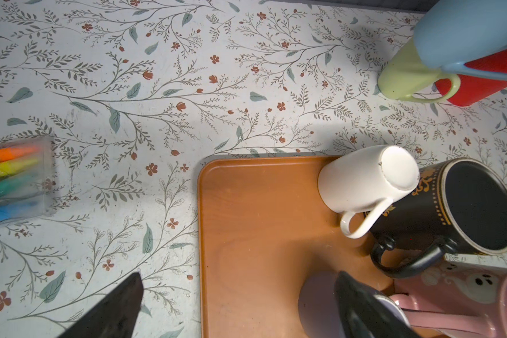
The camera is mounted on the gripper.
Tap the blue mug at (x=465, y=30) on its side nearest the small white ceramic mug at (x=371, y=177). Does it scoot right or left as the camera sees it? Answer: right
From the camera's own point of view, is the small white ceramic mug at (x=371, y=177) toward its left or right? Answer: right
Measuring x from the photo's centre, increasing to the right, is the blue mug at (x=465, y=30)'s horizontal error negative or positive? Answer: positive
Counting pixel rows from the top of the image, which of the small white ceramic mug at (x=371, y=177) or the blue mug at (x=465, y=30) has the higher row index? Answer: the small white ceramic mug
A caption banner slides in from one edge of the photo. From which edge, top or bottom, must it come to cover the small white ceramic mug at (x=371, y=177) before the blue mug at (x=465, y=30)? Answer: bottom
